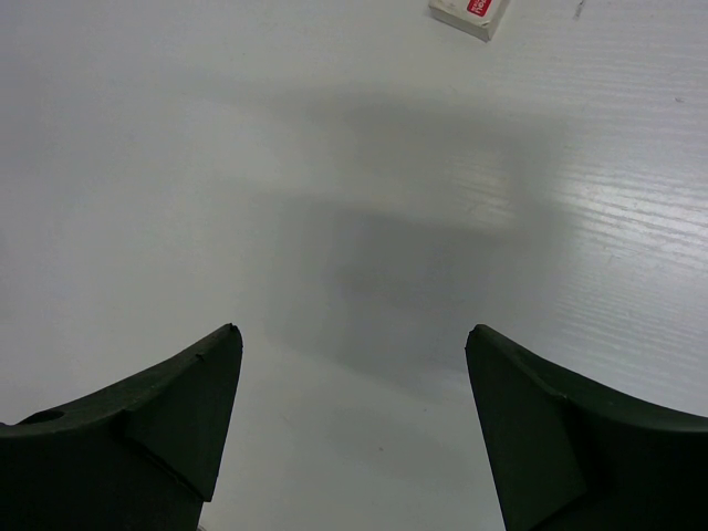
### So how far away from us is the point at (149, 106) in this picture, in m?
0.270 meters

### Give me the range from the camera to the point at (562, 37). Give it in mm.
189 millimeters

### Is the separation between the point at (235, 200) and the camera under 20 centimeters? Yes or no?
no

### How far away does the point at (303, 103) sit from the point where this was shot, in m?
0.235 meters

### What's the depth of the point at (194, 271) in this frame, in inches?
11.1 inches

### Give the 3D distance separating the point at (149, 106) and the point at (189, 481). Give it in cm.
24.6 centimeters

